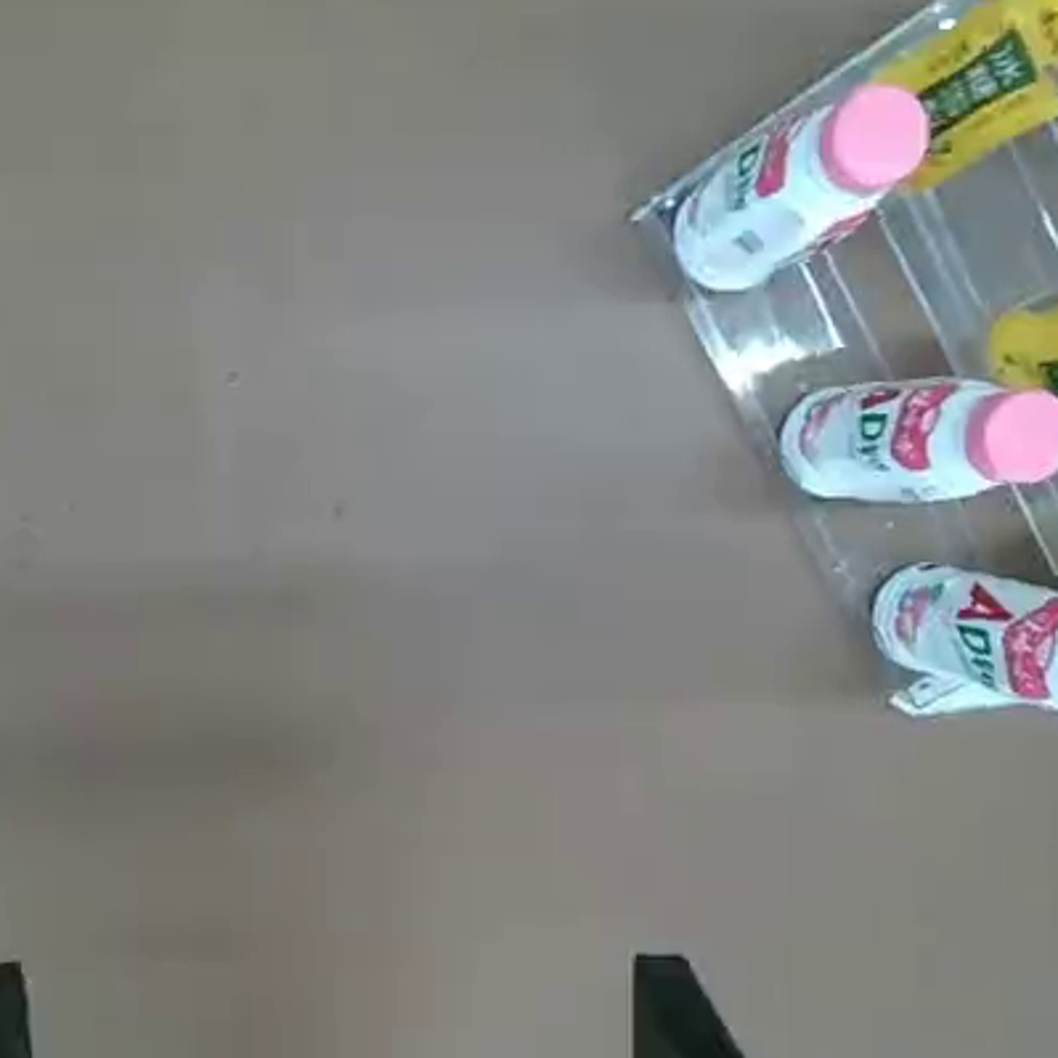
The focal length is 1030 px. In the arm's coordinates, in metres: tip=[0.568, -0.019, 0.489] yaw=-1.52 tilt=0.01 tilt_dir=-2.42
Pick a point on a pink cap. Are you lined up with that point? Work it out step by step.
Pink cap: at (879, 125)
Spot straight below the gripper: (381, 598)
Gap right in the picture: about 0.207 m
Gap up in the picture: about 0.215 m
Picture right, in the arm's axes = (cos(yaw), sin(yaw)) = (cos(-1.52), sin(-1.52)) = (0.051, -0.999)
Picture up, in the arm's axes = (-sin(yaw), cos(yaw)) = (0.999, 0.051)
Move = gap right * picture right + gap up * picture up = 0.207 * (0.051, -0.999) + 0.215 * (0.999, 0.051) = (0.225, -0.196) m
New position = tip + move = (0.568, -0.019) + (0.225, -0.196) = (0.793, -0.215) m
Distance to move = sqrt(0.225^2 + (-0.196)^2) = 0.298 m
Lined up (within 0.02 m)? 0.298 >= 0.02, so no
